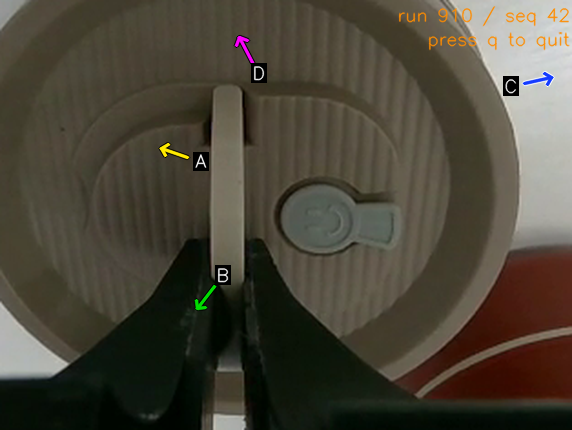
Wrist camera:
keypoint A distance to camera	13.4cm
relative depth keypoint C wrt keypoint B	8.9cm
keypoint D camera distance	12.5cm
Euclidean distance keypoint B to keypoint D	5.0cm
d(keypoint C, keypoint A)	11.3cm
